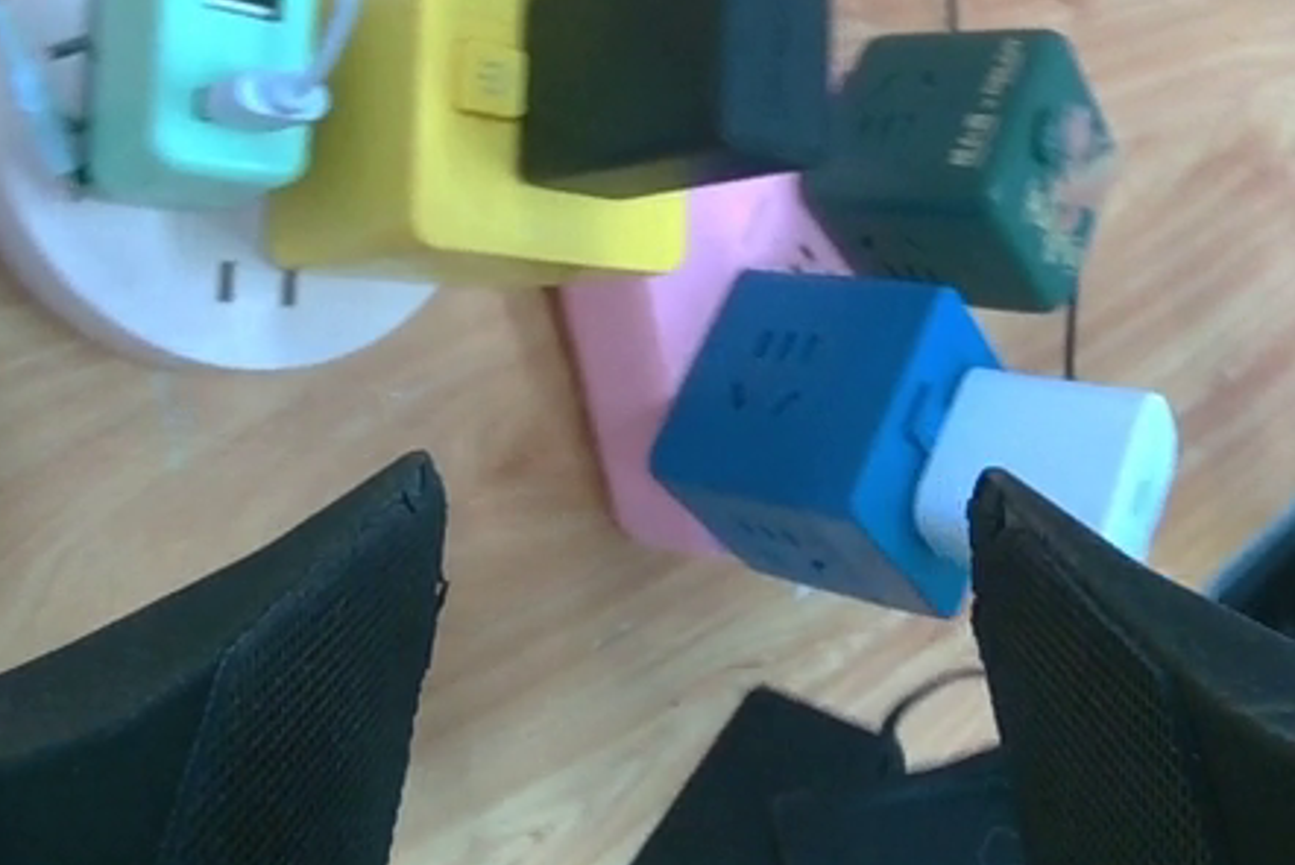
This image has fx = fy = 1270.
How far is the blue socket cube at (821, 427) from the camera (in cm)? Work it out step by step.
True size ≈ 7.1 cm
Edges: (801, 581), (842, 279)
Size in pixels = √((842 - 801)² + (581 - 279)²) = 305 px
Depth = focal length × true size / size in pixels = 1270 × 7.1 / 305 = 29.6 cm
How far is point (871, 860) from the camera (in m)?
0.196
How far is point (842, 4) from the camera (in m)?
0.401
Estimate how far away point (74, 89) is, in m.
0.226
